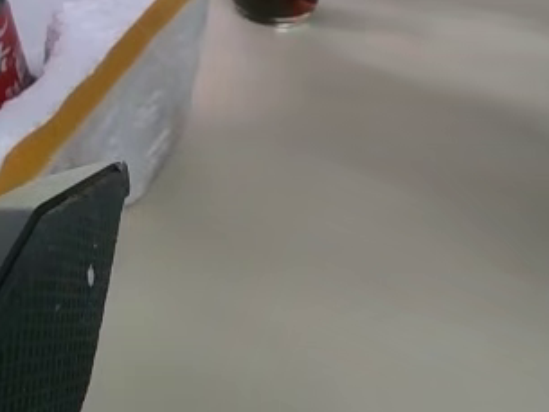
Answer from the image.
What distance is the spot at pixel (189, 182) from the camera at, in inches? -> 12.8
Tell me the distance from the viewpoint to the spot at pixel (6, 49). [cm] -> 21.5
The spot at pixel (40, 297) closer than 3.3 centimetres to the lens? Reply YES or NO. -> NO
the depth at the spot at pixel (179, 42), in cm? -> 29.0
